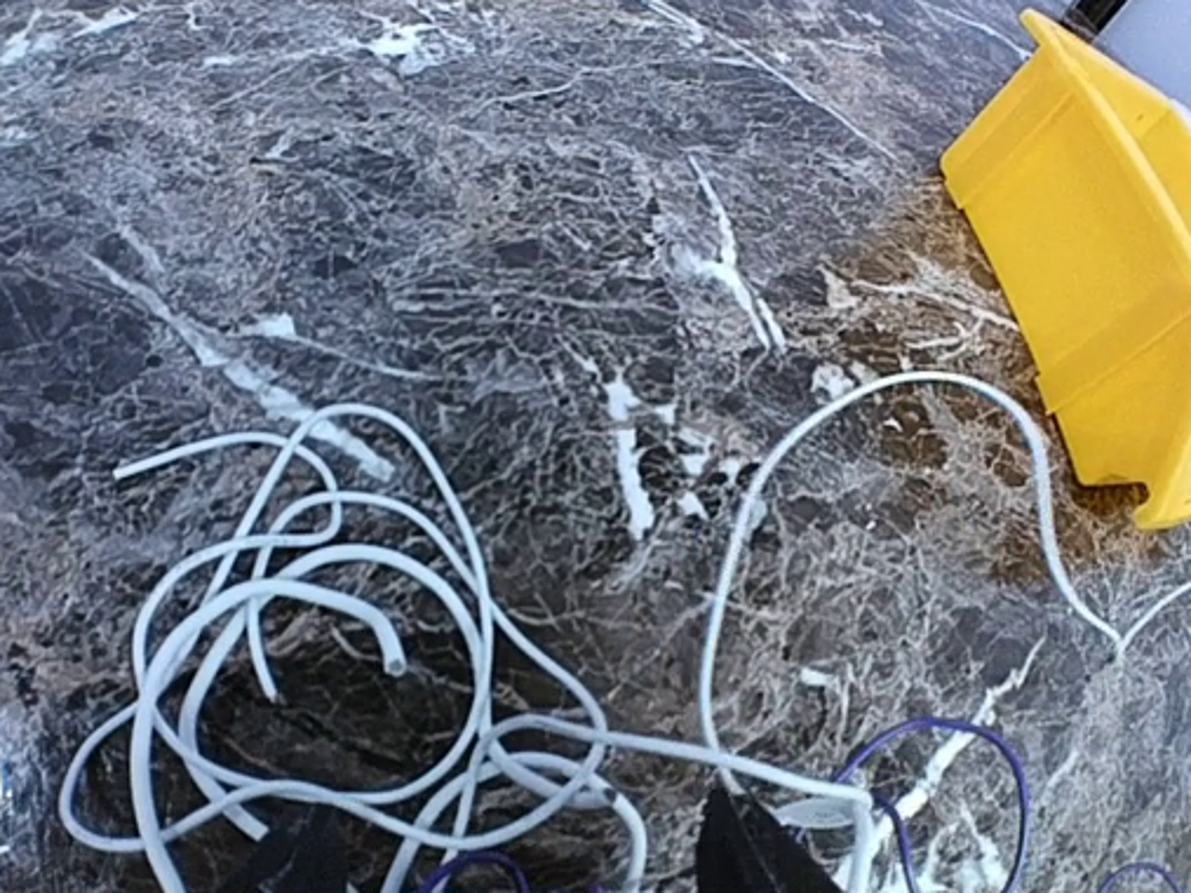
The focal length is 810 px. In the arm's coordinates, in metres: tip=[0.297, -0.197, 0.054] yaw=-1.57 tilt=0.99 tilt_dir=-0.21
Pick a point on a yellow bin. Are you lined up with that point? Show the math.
Yellow bin: at (1131, 259)
Going straight down, the gripper lands at: (448, 844)
Offset right in the picture ≈ 0.196 m
Offset up in the picture ≈ 0.139 m
Picture right, in the arm's axes = (cos(yaw), sin(yaw)) = (cos(-1.57), sin(-1.57)) = (0.001, -1.000)
Picture up, in the arm's axes = (-sin(yaw), cos(yaw)) = (1.000, 0.001)
Move = offset right · picture right + offset up · picture up = 0.196 · (0.001, -1.000) + 0.139 · (1.000, 0.001) = (0.139, -0.196) m
Target = tip + move = (0.297, -0.197) + (0.139, -0.196) = (0.436, -0.393) m
Distance to move = √(0.139² + (-0.196)²) = 0.240 m
Lined up (within 0.02 m)? 0.240 ≥ 0.02, so no
